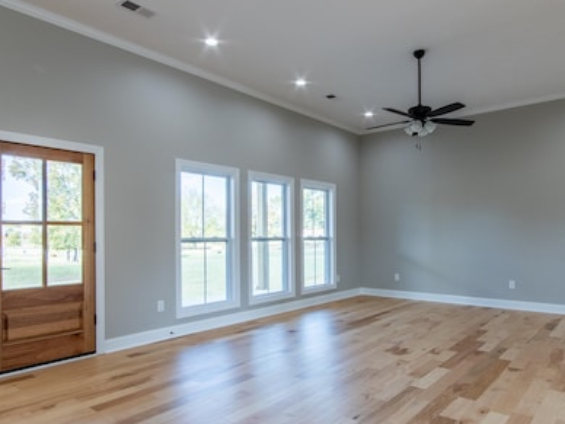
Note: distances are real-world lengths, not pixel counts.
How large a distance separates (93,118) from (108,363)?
2.49 meters

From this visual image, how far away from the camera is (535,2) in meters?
3.84

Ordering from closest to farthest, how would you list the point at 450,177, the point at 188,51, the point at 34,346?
the point at 34,346
the point at 188,51
the point at 450,177

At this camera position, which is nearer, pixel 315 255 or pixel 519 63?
pixel 519 63

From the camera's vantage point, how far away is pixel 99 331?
451 centimetres

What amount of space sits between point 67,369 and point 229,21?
12.1 ft

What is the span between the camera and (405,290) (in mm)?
7933

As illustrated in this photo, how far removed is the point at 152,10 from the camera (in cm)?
420

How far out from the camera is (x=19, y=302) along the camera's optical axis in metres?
4.01

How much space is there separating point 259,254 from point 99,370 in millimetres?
2982

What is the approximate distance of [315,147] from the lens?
7.59 meters

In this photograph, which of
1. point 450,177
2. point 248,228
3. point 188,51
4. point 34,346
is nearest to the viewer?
point 34,346

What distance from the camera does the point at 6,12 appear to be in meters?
4.06

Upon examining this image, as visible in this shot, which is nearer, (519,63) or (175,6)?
(175,6)

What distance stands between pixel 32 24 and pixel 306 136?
167 inches

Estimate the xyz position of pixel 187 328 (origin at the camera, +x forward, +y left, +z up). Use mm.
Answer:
(5328, 1175, -1451)

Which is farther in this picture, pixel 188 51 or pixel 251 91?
pixel 251 91

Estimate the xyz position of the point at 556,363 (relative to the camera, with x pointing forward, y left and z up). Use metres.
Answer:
(3.94, -2.63, -1.45)

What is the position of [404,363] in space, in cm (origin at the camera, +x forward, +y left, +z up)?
(400, -117, -145)

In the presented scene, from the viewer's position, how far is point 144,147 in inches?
198

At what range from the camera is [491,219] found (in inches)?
275

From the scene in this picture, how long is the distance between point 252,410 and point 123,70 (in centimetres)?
382

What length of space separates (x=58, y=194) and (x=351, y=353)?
3.35m
